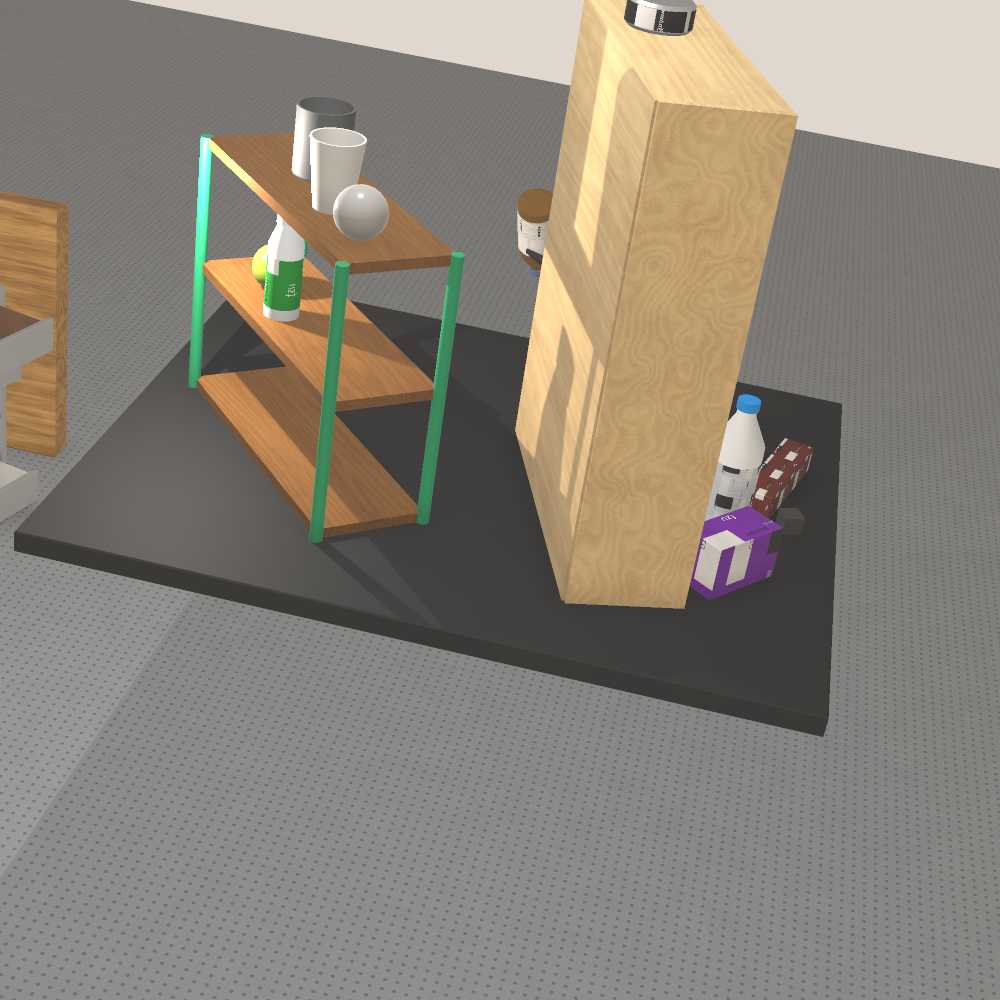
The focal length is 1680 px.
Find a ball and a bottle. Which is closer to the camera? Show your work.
Ball: pixel (360, 212), depth ≈ 197.8 cm
Bottle: pixel (283, 273), depth ≈ 219.0 cm
Compare the depths: 197.8 < 219.0
Closer: ball
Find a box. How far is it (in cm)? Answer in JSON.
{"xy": [780, 475], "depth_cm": 238.0}
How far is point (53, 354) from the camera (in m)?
3.536
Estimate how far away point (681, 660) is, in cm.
201.8
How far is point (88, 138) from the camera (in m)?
5.416
